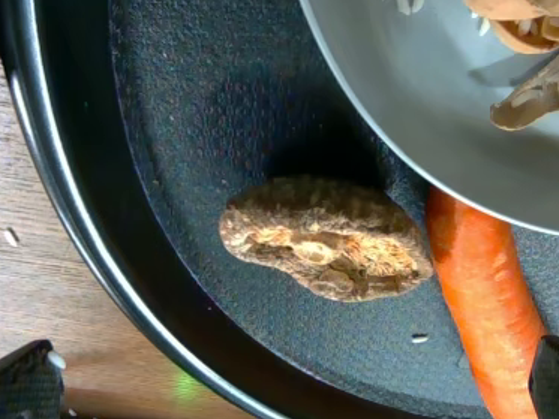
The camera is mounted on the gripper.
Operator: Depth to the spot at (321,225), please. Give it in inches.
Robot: About 4.3in from the camera.
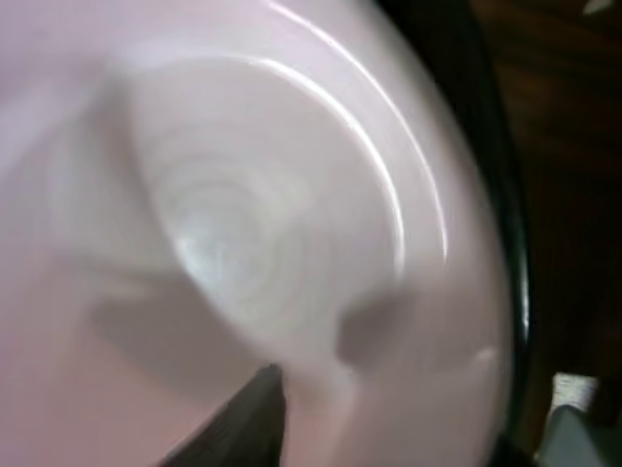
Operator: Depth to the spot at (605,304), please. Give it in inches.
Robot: About 4.0in from the camera.
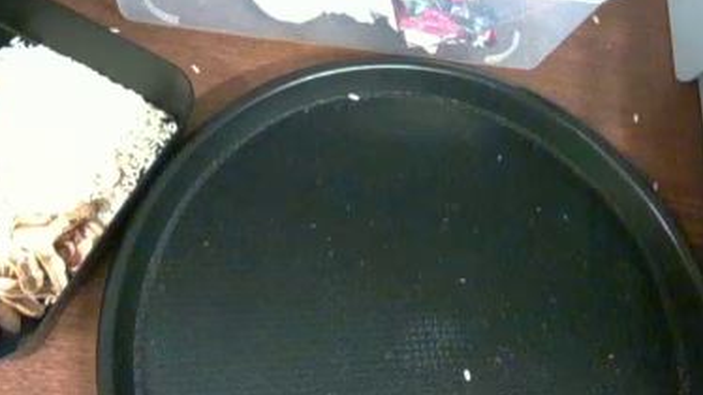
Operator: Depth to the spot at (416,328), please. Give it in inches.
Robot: About 13.9in from the camera.
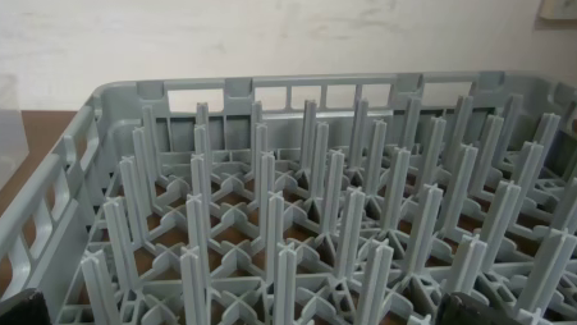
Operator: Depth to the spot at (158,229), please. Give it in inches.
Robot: About 14.3in from the camera.
